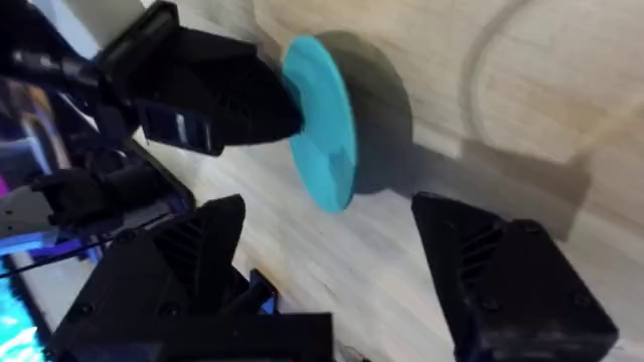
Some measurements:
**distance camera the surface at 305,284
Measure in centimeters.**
38.3 cm

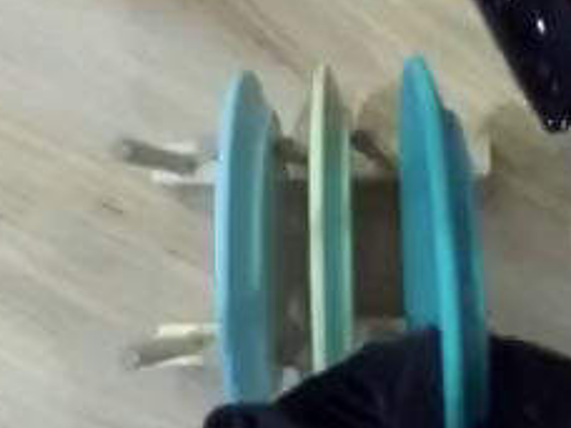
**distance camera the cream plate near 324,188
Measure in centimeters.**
23.7 cm

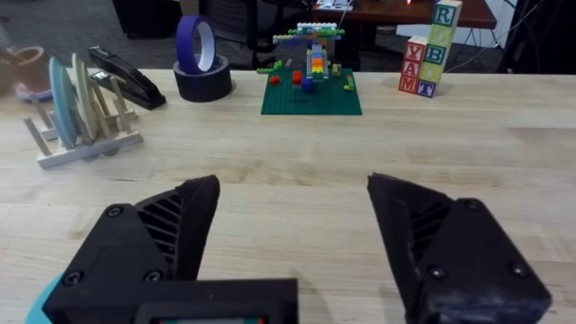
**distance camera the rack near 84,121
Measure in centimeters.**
43.0 cm

